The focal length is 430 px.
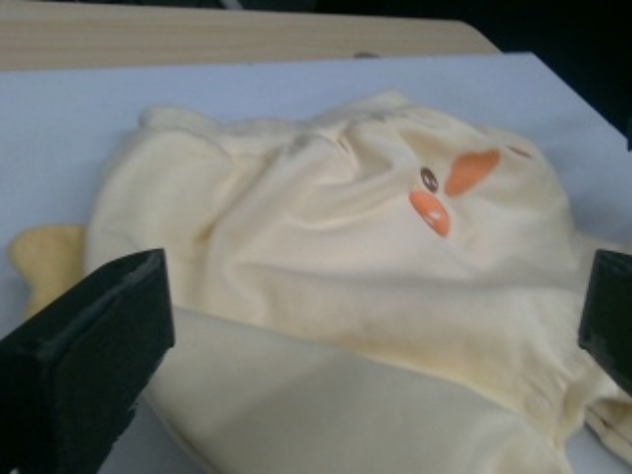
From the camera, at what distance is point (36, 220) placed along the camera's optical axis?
17.7 centimetres

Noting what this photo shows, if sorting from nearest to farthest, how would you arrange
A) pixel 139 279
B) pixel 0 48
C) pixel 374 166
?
pixel 139 279 < pixel 374 166 < pixel 0 48

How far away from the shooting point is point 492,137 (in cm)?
27.4

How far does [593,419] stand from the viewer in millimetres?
203

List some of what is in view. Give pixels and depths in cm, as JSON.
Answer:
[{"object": "cloth", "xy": [334, 257], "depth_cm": 19.4}]

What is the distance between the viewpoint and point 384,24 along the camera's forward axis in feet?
1.520

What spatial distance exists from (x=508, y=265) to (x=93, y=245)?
8.39 inches

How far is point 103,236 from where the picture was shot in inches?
5.66

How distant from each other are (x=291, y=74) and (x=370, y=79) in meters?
0.070

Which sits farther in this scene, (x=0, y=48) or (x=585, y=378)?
(x=0, y=48)

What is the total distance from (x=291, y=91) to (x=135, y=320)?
9.65 inches

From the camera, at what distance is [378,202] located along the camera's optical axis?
223 mm

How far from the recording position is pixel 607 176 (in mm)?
386

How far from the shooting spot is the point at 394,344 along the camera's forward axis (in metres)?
0.165

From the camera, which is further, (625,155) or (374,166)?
(625,155)

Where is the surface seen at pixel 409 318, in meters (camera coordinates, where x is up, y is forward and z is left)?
(-0.032, 0.168, -0.037)

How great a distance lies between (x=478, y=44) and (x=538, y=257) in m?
0.379

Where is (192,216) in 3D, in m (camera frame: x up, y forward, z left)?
(0.008, 0.170, 0.048)
